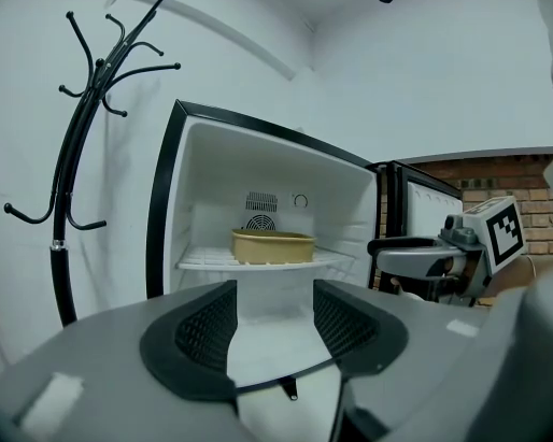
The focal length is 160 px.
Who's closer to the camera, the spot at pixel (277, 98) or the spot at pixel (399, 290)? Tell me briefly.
The spot at pixel (399, 290), it seems.
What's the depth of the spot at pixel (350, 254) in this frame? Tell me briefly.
About 372 mm.
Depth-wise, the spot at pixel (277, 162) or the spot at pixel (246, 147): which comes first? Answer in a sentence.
It looks like the spot at pixel (246, 147) is nearer.
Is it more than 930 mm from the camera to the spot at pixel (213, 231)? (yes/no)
no
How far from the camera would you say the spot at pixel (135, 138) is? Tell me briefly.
Roughly 433 mm.
